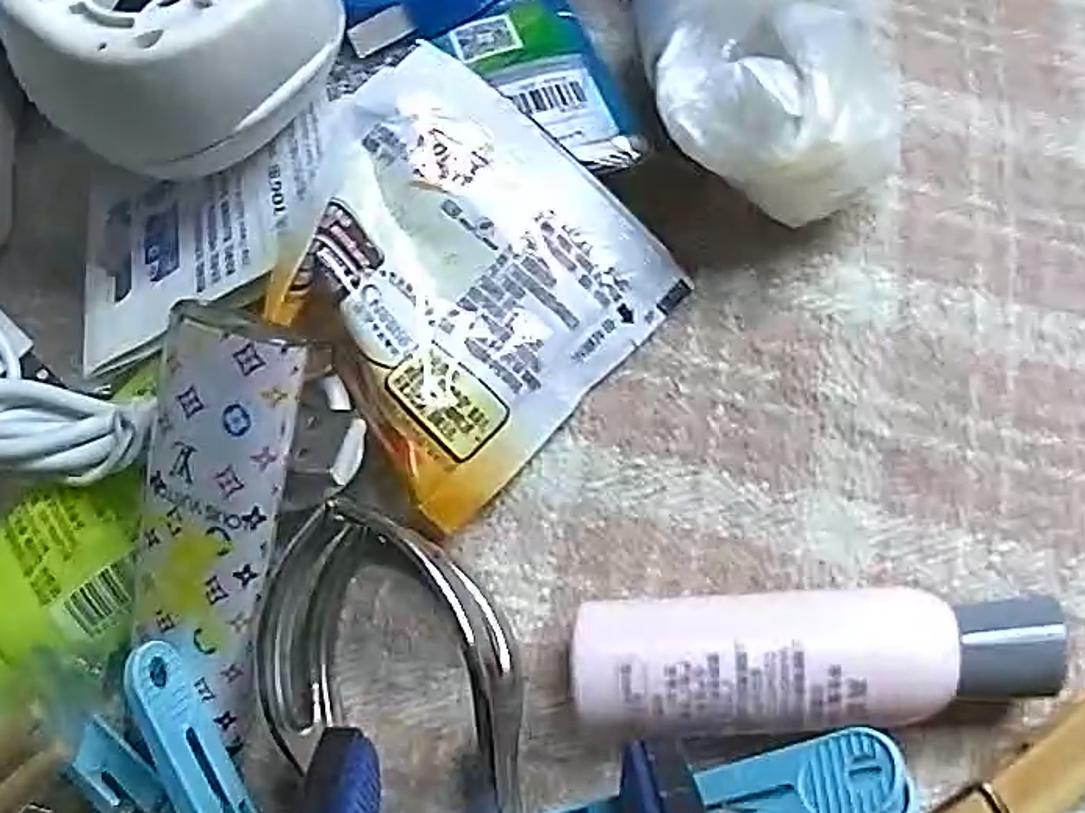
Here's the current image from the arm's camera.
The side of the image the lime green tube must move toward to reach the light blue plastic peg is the right.
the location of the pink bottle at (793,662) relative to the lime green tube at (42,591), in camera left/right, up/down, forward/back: 4.4 inches to the right, 0.2 inches down and 1.2 inches back
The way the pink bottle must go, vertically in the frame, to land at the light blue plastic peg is down.
